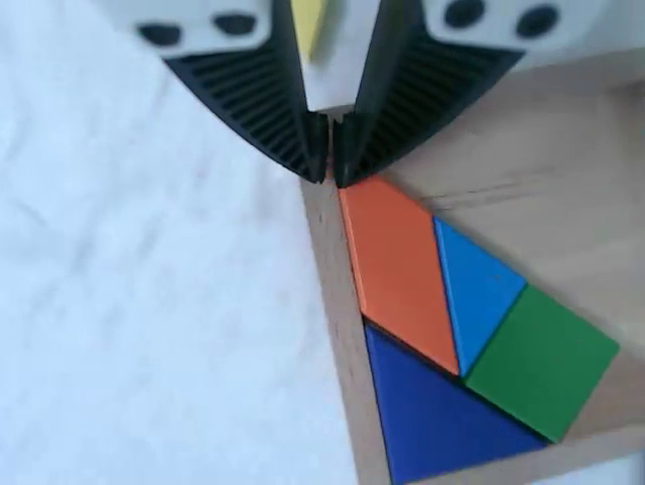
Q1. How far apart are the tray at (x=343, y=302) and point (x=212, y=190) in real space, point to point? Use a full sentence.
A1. The direct distance between the tray at (x=343, y=302) and point (x=212, y=190) works out to 2.0 inches.

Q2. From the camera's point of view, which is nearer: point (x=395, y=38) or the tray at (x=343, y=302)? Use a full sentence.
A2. Of point (x=395, y=38) and the tray at (x=343, y=302), the lower depth value goes to point (x=395, y=38).

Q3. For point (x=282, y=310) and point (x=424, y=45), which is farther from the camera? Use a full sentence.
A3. Between point (x=282, y=310) and point (x=424, y=45), the one lying at greater depth is point (x=282, y=310).

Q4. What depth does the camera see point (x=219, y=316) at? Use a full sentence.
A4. Point (x=219, y=316) has a depth from the camera of 5.3 inches.

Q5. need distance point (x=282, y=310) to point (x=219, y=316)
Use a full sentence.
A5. From point (x=282, y=310) to point (x=219, y=316) it is 0.7 inches.

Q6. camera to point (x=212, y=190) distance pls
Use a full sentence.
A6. The camera's distance to point (x=212, y=190) comes out to 5.3 inches.

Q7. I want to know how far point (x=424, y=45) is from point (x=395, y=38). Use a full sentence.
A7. The real-world distance between point (x=424, y=45) and point (x=395, y=38) is approximately 0.2 inches.

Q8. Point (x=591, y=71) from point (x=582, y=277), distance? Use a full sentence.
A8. Point (x=591, y=71) and point (x=582, y=277) sit about 2.5 inches from each other.

